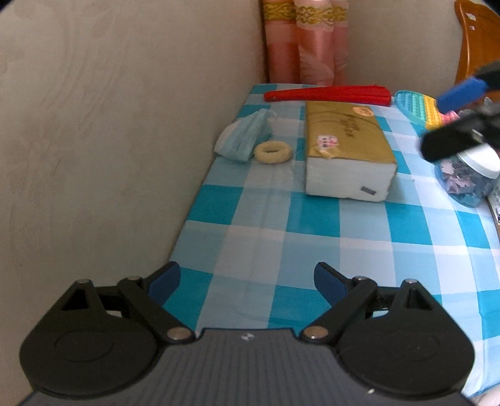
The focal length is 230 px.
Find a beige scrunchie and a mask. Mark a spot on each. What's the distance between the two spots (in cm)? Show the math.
Beige scrunchie: at (269, 151), depth ~ 31.1 cm
Mask: at (237, 143), depth ~ 30.4 cm
Offset in the image plane ~ 4.6 cm
Depth offset = 31.1 - 30.4 = 0.7 cm
Straight-line distance = sqrt(offset in the image plane**2 + depth offset**2) = sqrt(4.6**2 + 0.7**2) = 4.7 cm
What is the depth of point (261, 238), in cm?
22.9
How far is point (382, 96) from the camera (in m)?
0.397
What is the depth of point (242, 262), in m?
0.214
